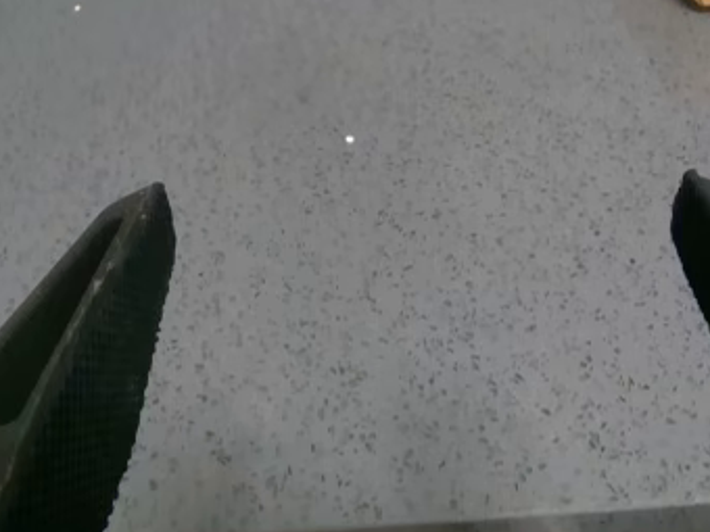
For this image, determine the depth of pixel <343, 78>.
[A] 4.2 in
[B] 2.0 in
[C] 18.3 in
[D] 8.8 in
C
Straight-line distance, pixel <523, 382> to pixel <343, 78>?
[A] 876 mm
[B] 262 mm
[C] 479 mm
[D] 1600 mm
B
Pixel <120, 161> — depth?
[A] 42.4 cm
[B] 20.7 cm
A
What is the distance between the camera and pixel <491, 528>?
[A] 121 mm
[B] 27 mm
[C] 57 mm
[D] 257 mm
D
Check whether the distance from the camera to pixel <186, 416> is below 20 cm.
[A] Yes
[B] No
B
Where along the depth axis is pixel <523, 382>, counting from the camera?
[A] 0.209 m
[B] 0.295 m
B
